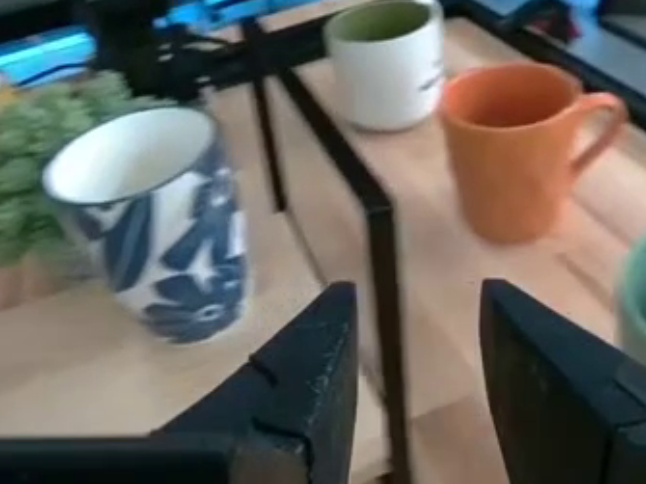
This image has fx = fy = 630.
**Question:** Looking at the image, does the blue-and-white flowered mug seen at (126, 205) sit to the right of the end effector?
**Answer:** no

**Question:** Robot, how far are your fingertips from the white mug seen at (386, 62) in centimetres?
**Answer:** Approximately 42.8 centimeters.

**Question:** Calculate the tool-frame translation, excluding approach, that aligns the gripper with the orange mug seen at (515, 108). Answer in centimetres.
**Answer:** The in-plane displacement from the gripper axis to the orange mug seen at (515, 108) amounts to 9.4 centimeters to the right and 3.8 centimeters down.

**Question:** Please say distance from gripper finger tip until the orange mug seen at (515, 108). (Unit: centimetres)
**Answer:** 34.5 centimeters from the fingertips.

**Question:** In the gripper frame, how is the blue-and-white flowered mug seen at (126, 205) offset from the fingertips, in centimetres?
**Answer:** The gripper should go 11.2 centimeters to the left, 4.1 centimeters down and 15.2 centimeters forward.

